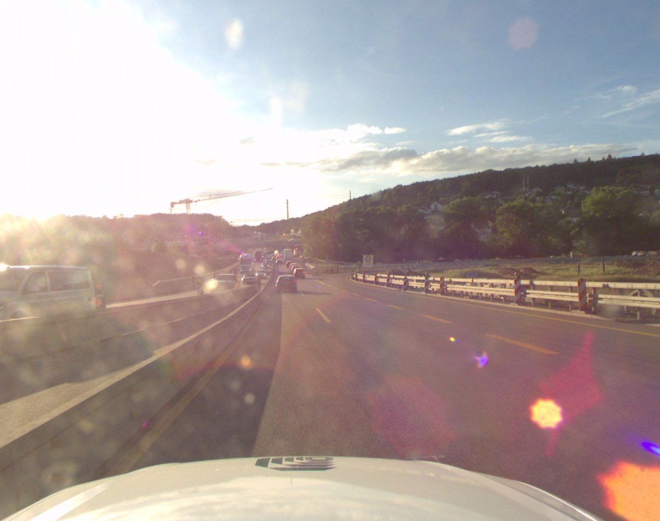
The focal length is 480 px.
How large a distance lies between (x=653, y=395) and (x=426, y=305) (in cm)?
1721

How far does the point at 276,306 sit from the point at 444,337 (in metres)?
13.5

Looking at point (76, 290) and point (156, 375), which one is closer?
point (156, 375)

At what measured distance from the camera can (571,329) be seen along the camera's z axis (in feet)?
43.0

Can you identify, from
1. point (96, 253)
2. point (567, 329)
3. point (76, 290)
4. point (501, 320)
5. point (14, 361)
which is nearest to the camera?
point (14, 361)

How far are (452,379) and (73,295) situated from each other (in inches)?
472

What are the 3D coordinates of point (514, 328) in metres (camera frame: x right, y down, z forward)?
(4.90, 1.84, 13.37)

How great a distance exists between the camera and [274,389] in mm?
6493

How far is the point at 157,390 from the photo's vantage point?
214 inches

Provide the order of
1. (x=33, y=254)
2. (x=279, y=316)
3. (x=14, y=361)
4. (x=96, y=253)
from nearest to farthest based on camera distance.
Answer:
(x=14, y=361)
(x=279, y=316)
(x=33, y=254)
(x=96, y=253)

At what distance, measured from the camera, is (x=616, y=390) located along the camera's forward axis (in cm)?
636

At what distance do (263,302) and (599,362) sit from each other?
20.9 metres

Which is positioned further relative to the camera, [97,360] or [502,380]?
[97,360]

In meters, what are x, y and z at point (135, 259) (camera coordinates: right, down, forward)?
(-25.77, -0.10, 60.64)

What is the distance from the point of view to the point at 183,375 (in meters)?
6.66

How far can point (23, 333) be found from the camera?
28.6ft

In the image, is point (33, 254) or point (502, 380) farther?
point (33, 254)

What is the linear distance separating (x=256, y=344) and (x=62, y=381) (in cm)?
450

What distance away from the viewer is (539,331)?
12.8m

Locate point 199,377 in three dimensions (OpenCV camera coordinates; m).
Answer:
(-2.04, 1.79, 7.14)

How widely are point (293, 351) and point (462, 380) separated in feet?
12.8

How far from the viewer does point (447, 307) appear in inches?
870

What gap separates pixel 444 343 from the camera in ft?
34.8
